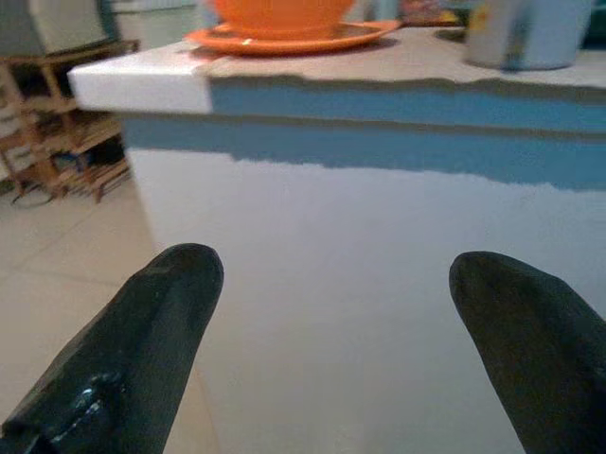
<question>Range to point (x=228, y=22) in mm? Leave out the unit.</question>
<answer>367</answer>
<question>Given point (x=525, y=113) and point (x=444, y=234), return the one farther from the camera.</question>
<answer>point (x=444, y=234)</answer>
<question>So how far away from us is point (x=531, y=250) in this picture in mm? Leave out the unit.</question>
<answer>350</answer>
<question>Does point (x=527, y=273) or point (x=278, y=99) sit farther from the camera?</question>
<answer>point (x=278, y=99)</answer>
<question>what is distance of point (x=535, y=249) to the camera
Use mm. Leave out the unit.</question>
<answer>348</answer>
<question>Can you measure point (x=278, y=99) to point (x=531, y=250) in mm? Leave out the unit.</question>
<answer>261</answer>
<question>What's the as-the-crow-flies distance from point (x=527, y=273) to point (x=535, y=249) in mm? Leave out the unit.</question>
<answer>311</answer>
